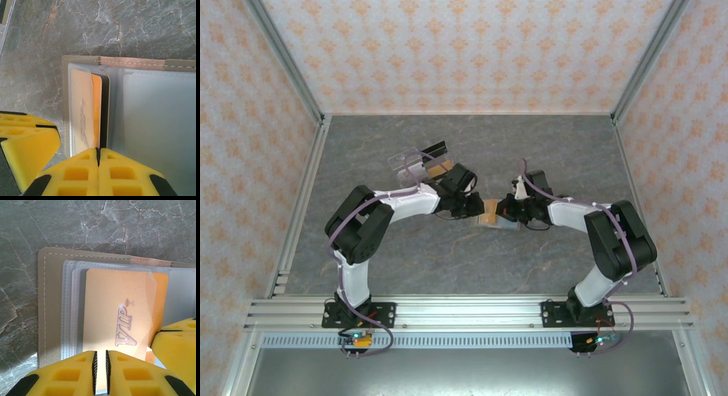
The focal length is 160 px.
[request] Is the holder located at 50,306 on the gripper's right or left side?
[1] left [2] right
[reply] [1]
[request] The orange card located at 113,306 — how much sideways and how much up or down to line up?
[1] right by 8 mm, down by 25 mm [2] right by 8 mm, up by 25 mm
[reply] [2]
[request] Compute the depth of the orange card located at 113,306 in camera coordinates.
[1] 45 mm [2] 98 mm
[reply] [2]
